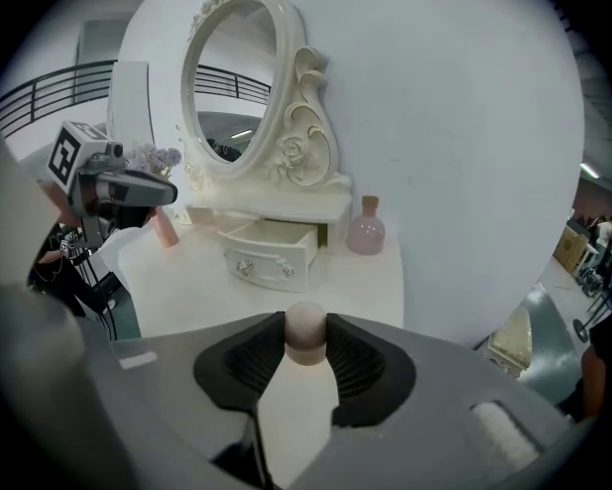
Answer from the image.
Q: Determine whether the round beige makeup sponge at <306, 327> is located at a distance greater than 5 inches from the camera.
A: No.
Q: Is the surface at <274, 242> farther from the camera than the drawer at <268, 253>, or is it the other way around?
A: The surface at <274, 242>.
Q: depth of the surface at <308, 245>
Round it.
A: 9 inches.
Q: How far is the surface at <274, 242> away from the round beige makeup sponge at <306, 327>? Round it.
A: 9 inches.
